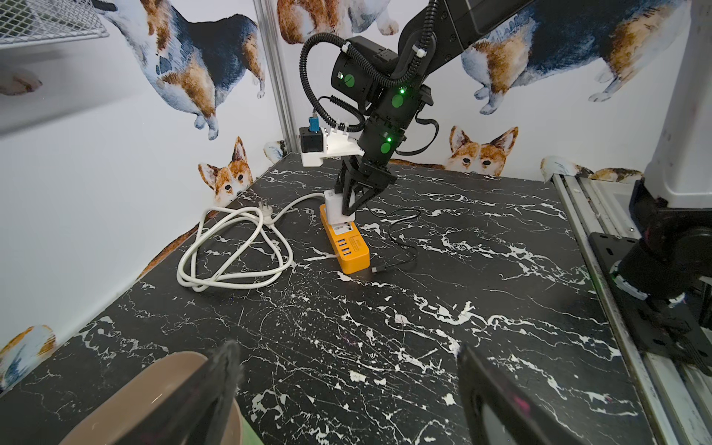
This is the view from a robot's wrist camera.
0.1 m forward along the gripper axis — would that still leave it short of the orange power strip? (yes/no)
yes
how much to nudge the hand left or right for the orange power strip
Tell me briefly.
Roughly 0.002 m right for the orange power strip.
